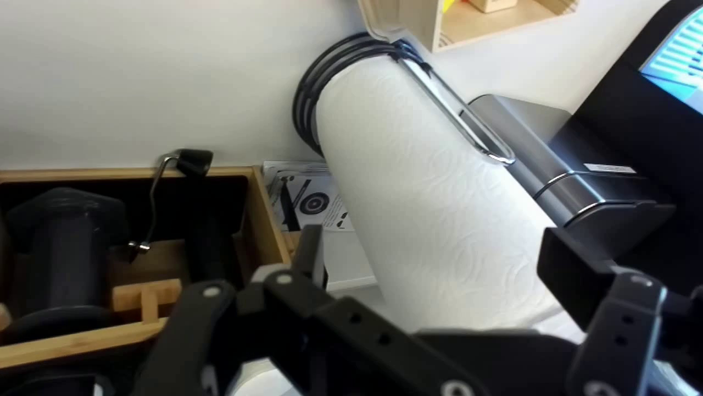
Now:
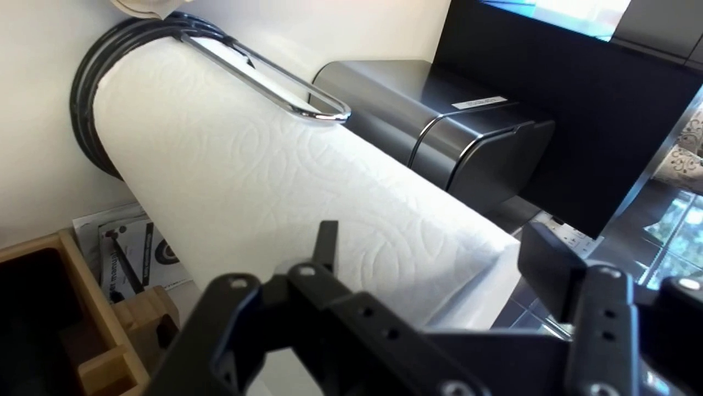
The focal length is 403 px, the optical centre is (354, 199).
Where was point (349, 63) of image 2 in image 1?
[500, 98]
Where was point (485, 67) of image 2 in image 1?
[623, 135]
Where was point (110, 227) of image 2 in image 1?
[285, 174]
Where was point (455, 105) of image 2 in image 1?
[586, 165]
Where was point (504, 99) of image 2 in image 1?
[633, 171]
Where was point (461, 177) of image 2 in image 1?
[573, 229]
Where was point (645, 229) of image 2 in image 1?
out of view
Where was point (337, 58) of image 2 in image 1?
[494, 91]
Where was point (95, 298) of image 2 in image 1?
[272, 223]
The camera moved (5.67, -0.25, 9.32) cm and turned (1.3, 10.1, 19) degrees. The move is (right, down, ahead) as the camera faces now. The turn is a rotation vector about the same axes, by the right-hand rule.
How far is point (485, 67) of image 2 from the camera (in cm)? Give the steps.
Same point in image 1: (623, 135)
Lens distortion: small
With the camera's turn undone = (623, 135) rotated by (-1.3, -10.1, -19) degrees = (501, 84)
Parallax in y = 84 - 67 = 17 px
Pixels from centre = 84 - 199 = -115 px
Depth = (focal length * move down - pixels from centre * move ahead) / parallax = (403 * (-0.25) - (-115) * 9.32) / 17 = (-100.75 - (-1071.8)) / 17 = 971.05 / 17 = 57.1 cm
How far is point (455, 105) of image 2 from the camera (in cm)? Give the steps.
Same point in image 1: (586, 165)
Lens distortion: small
With the camera's turn undone = (586, 165) rotated by (-1.3, -10.1, -19) degrees = (480, 120)
Parallax in x = 480 - 455 = 25 px
Pixels from centre = 480 - 354 = 126 px
Depth = (focal length * move right - pixels from centre * move ahead) / parallax = (403 * 5.67 - 126 * 9.32) / 25 = (2285.01 - 1174.32) / 25 = 1110.69 / 25 = 44.4 cm
